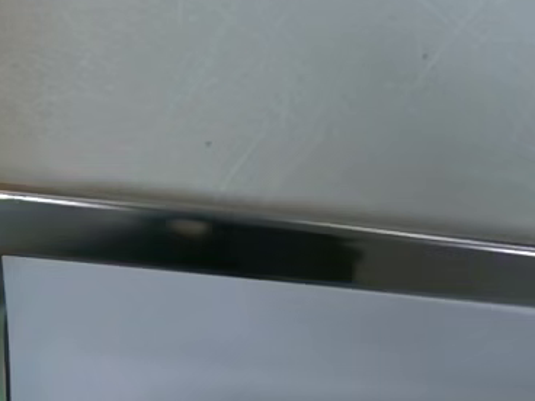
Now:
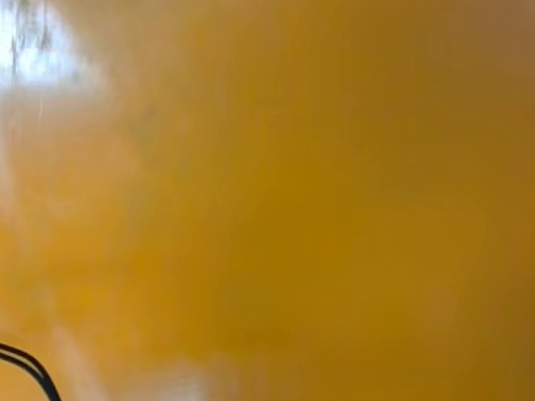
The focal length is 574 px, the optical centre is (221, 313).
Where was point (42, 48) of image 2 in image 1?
out of view
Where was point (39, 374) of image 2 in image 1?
out of view
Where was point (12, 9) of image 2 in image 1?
out of view
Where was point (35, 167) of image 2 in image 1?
out of view
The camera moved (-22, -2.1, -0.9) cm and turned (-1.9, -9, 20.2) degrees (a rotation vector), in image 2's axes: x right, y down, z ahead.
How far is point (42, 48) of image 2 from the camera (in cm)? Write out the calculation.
Match in image 1: out of view, so can't triangulate
Depth by eye: about 9.6 cm
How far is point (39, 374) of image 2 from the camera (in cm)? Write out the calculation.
Match in image 1: out of view, so can't triangulate
Depth by eye: about 12.2 cm
